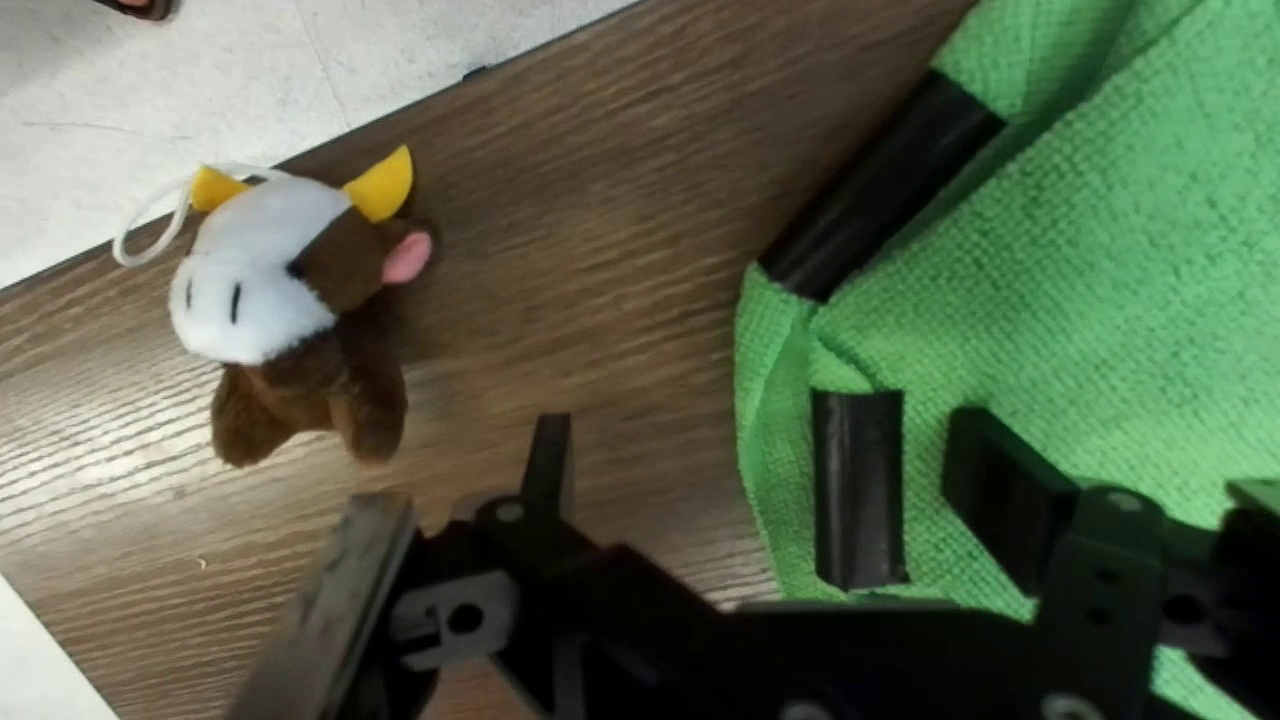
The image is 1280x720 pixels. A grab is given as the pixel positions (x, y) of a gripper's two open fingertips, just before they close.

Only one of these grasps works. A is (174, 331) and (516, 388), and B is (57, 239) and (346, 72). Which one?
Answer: A

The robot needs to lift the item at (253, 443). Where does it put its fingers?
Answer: [[199, 375], [472, 297]]

